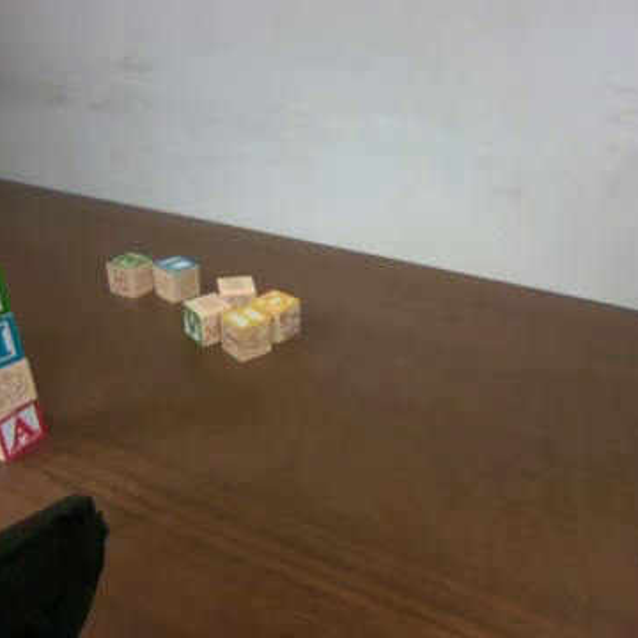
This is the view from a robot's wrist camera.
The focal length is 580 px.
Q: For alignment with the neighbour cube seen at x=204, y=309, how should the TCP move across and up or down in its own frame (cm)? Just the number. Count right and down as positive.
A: -13.6, 11.2
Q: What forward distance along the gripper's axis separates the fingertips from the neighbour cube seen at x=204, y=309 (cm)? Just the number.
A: 34.3
